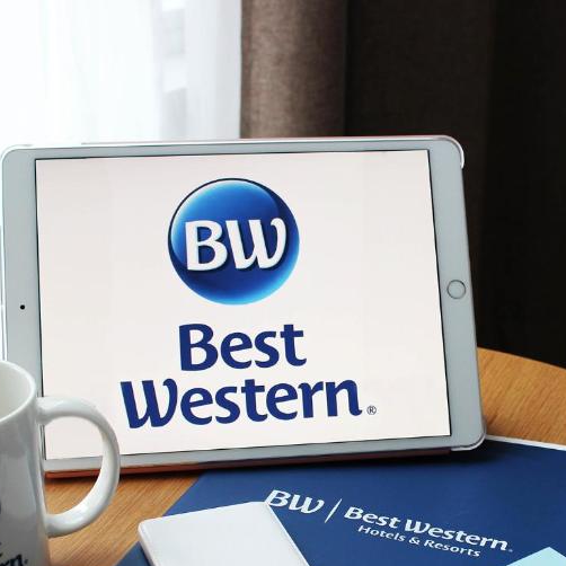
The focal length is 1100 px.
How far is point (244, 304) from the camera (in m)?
0.751
